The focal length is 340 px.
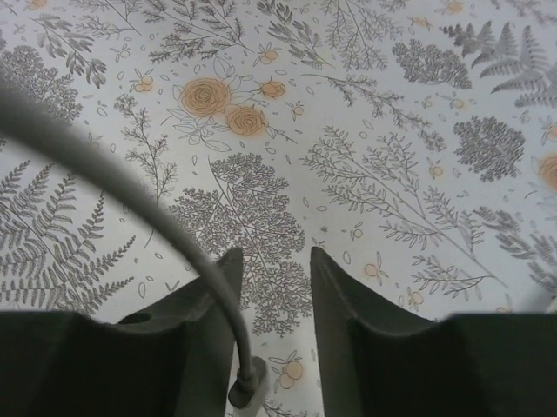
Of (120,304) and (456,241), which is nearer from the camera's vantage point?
(120,304)

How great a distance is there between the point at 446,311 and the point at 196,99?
240 millimetres

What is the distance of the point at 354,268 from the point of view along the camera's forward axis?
227mm

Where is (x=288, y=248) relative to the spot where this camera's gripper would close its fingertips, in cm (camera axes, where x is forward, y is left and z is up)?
(8.1, -0.8, -0.5)

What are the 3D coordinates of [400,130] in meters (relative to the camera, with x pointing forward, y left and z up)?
(0.272, -0.097, 0.065)

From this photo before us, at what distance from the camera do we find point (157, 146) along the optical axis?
0.257 meters

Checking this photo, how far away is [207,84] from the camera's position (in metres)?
0.282

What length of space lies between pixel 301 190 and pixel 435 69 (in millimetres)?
172

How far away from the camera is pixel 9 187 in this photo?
0.786 ft

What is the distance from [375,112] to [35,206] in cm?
26.3

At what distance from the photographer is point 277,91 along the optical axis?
0.282 meters

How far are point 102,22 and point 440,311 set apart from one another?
0.364m

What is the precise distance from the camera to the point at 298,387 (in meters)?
0.198

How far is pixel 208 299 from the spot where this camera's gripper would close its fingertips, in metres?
0.063

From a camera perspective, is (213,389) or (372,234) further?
(372,234)

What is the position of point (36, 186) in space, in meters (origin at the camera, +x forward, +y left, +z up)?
(0.241, 0.173, 0.019)

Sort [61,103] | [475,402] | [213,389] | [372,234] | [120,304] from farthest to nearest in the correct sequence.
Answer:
1. [61,103]
2. [372,234]
3. [120,304]
4. [213,389]
5. [475,402]

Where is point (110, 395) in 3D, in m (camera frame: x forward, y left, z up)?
(0.042, 0.021, -0.023)

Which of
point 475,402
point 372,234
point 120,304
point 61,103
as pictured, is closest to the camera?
point 475,402

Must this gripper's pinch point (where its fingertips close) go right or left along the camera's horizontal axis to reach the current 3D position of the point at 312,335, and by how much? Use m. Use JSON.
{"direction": "right", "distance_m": 0.022}

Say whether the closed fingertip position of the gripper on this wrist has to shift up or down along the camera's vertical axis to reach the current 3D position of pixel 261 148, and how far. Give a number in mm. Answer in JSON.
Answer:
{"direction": "up", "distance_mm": 67}

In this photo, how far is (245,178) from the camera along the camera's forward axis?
25.0 cm

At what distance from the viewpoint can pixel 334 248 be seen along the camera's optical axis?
23.2 centimetres

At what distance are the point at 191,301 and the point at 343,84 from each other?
25.2cm

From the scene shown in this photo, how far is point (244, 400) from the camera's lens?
0.190 metres

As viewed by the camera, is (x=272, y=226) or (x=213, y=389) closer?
(x=213, y=389)

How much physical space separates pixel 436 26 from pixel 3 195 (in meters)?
0.389
